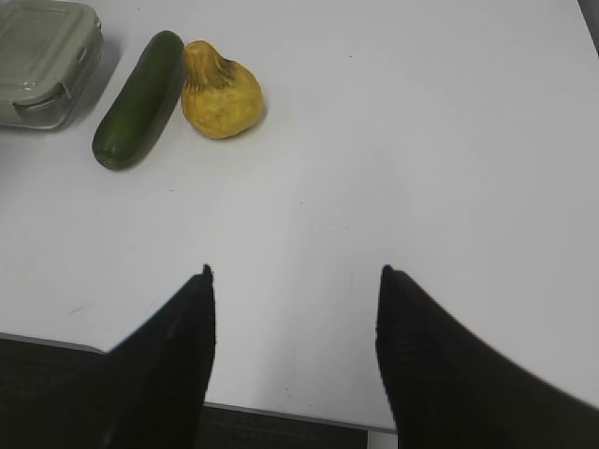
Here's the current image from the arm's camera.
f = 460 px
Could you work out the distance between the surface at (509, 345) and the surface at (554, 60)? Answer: 35.7cm
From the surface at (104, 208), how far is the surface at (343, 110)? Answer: 24.5cm
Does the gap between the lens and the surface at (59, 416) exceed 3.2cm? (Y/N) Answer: Y
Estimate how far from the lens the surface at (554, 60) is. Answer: 53.0cm
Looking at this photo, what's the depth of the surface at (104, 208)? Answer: 39.0cm
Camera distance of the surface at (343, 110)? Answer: 47.0cm
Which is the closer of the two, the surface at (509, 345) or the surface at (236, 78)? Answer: the surface at (509, 345)
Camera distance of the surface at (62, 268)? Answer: 35.7cm
